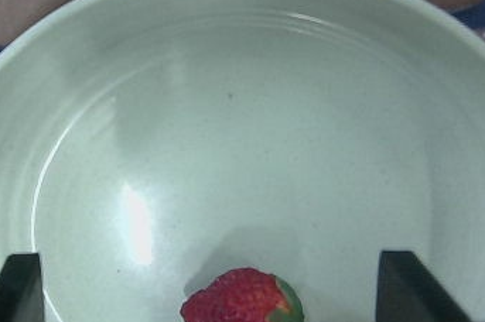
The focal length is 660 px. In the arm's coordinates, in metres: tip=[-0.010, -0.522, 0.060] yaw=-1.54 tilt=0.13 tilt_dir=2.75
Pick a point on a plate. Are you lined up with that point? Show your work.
Plate: pixel (287, 117)
Going straight down, the gripper lands at: (211, 179)
Gap right in the picture ≈ 0.023 m
Gap up in the picture ≈ 0.021 m
Picture right, in the arm's axes = (cos(yaw), sin(yaw)) = (cos(-1.54), sin(-1.54)) = (0.031, -1.000)
Picture up, in the arm's axes = (-sin(yaw), cos(yaw)) = (1.000, 0.031)
Move = gap right * picture right + gap up * picture up = 0.023 * (0.031, -1.000) + 0.021 * (1.000, 0.031) = (0.022, -0.022) m
New position = tip + move = (-0.010, -0.522) + (0.022, -0.022) = (0.012, -0.544) m
Length of the move = sqrt(0.022^2 + (-0.022)^2) = 0.031 m
Lined up (within 0.02 m)? 0.031 >= 0.02, so no
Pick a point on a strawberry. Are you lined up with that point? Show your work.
Strawberry: pixel (246, 315)
Going straight down, the gripper lands at: (211, 179)
Gap right in the picture ≈ 0.011 m
Gap up in the picture ≈ -0.035 m
Picture right, in the arm's axes = (cos(yaw), sin(yaw)) = (cos(-1.54), sin(-1.54)) = (0.031, -1.000)
Picture up, in the arm's axes = (-sin(yaw), cos(yaw)) = (1.000, 0.031)
Move = gap right * picture right + gap up * picture up = 0.011 * (0.031, -1.000) + (-0.035) * (1.000, 0.031) = (-0.035, -0.012) m
New position = tip + move = (-0.010, -0.522) + (-0.035, -0.012) = (-0.045, -0.534) m
Length of the move = sqrt((-0.035)^2 + (-0.012)^2) = 0.037 m
Lined up (within 0.02 m)? 0.037 >= 0.02, so no
